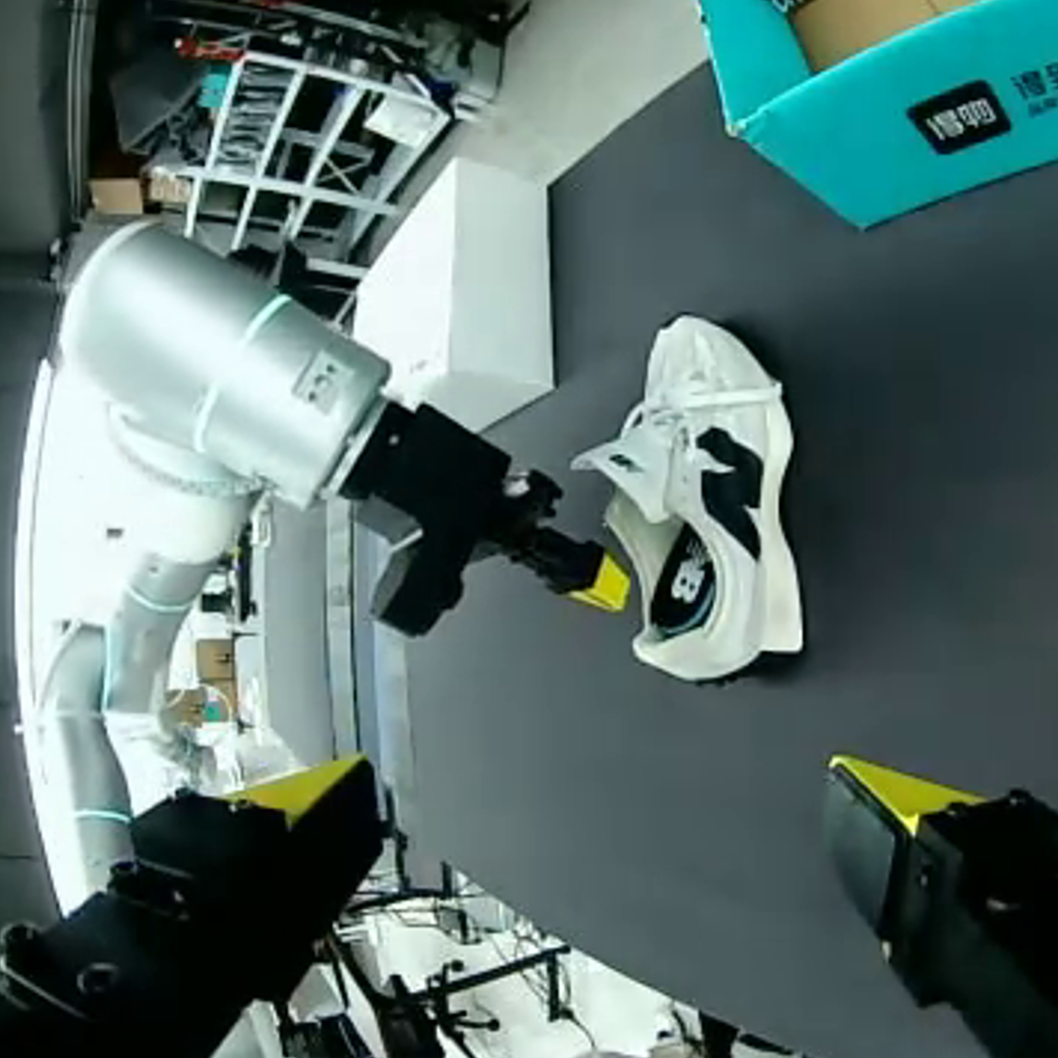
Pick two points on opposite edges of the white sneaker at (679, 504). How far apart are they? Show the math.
Physical size ≈ 13.9 cm
Edge pixels: (610, 528), (785, 470)
Apparent size = √((785 − 610)² + (528 − 470)²) = 184 px
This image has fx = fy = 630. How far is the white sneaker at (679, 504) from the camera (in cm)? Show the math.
Depth = focal length × physical size / apparent size = 630 × 13.9 / 184 = 47.6 cm
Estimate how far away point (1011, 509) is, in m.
0.327
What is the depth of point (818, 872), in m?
0.414
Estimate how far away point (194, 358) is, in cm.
25.3
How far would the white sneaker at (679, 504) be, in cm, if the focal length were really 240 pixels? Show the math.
Depth = focal length × physical size / apparent size = 240 × 13.9 / 184 = 18.1 cm
